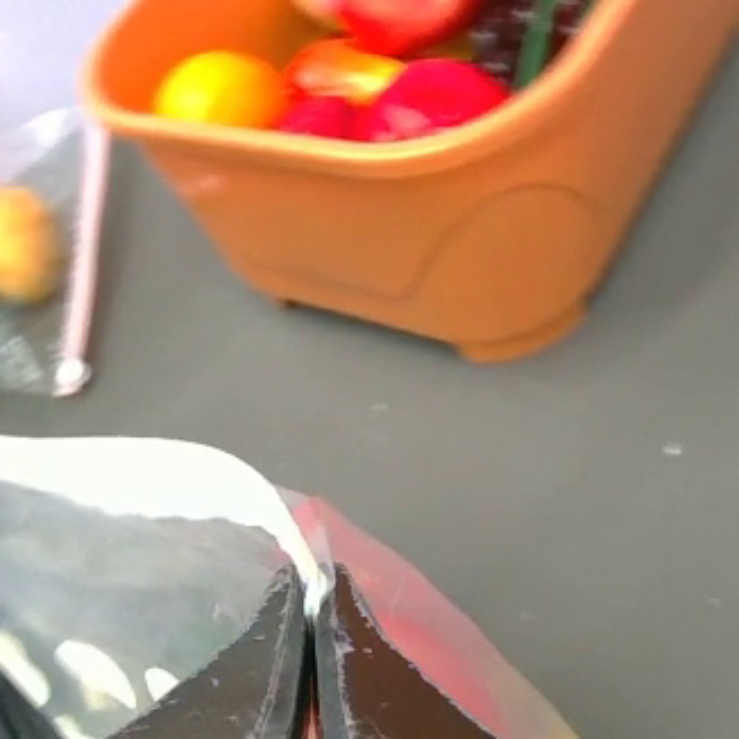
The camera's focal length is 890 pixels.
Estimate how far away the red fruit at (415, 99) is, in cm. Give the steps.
Real size ≈ 5.8 cm
Opposite edges: (356, 118), (488, 77)
Size in pixels = √((488 - 356)² + (118 - 77)²) = 138 px
Depth = focal length · real size / size in pixels = 890 · 5.8 / 138 = 37.4 cm
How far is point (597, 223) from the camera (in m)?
0.427
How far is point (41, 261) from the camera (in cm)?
61.6
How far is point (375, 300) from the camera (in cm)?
46.3
